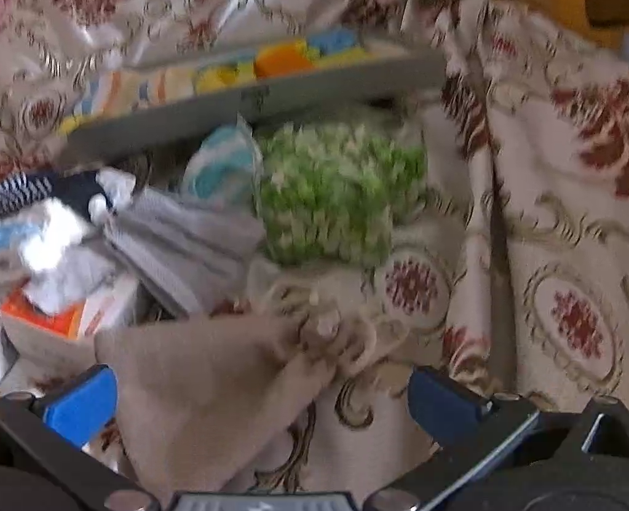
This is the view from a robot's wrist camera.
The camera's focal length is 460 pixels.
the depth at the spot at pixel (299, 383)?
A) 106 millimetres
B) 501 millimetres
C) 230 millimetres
C
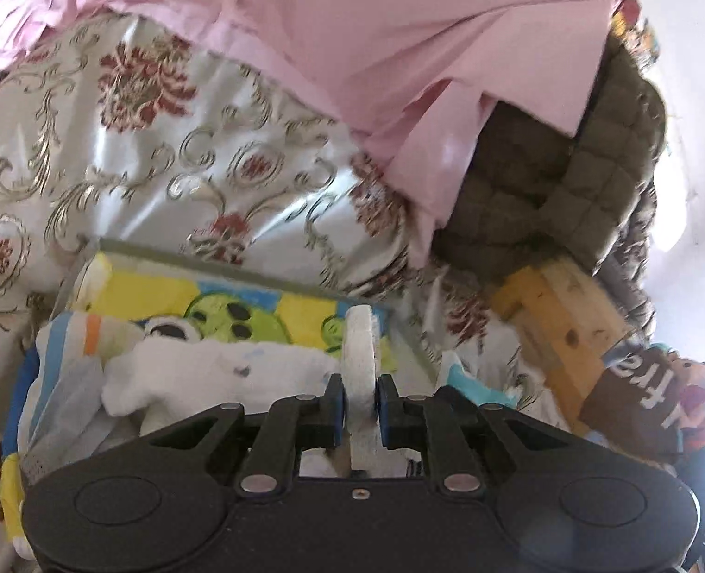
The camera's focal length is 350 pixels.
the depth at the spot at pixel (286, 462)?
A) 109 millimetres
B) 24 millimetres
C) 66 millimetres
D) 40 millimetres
C
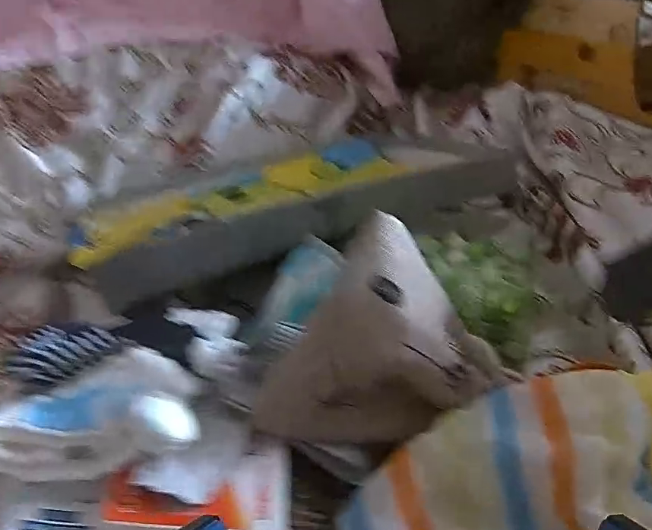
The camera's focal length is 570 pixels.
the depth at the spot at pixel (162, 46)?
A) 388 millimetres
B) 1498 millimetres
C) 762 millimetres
C
